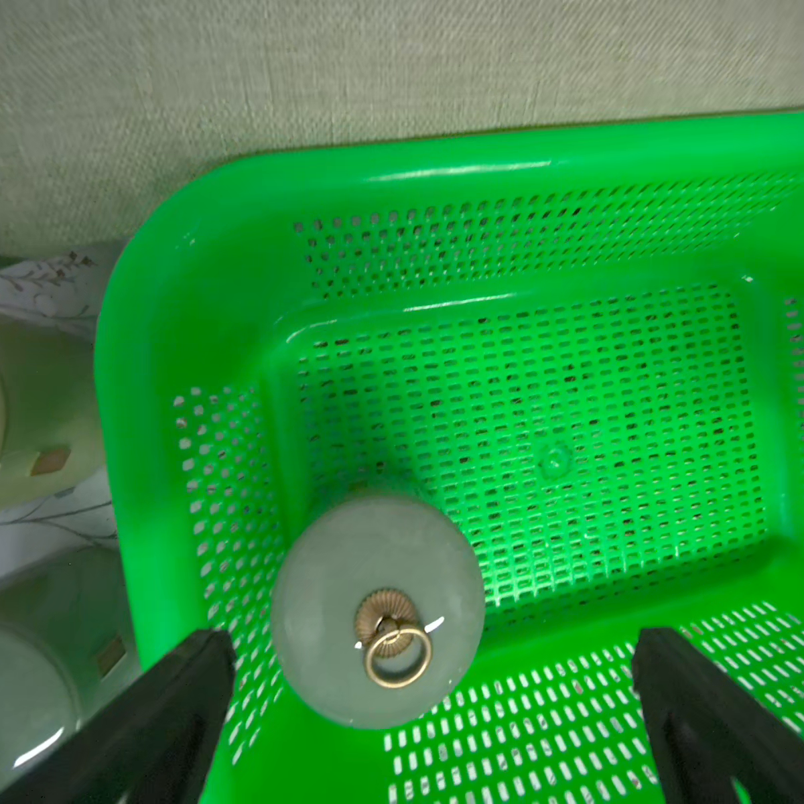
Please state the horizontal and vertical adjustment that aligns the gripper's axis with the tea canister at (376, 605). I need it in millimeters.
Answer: left by 24, down by 44
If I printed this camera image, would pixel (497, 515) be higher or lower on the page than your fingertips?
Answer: higher
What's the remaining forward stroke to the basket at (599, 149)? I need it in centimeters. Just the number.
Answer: 13.3
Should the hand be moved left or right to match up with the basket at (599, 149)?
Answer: right
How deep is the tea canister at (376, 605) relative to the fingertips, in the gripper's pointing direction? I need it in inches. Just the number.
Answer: 1.9
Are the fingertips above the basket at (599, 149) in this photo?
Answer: no
